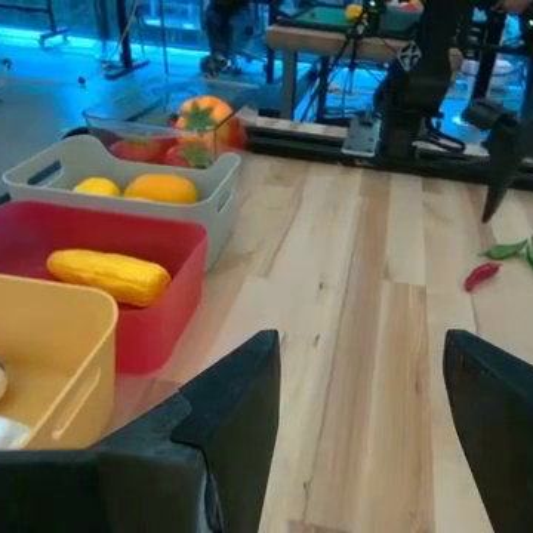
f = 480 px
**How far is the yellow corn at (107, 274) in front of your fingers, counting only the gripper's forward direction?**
10.9 in

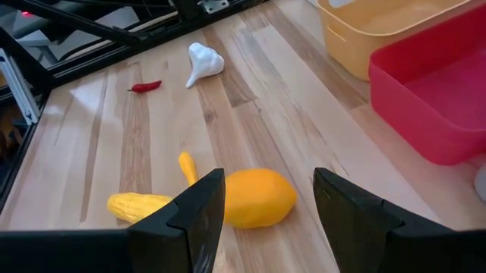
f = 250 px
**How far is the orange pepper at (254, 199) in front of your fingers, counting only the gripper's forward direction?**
3.3 in

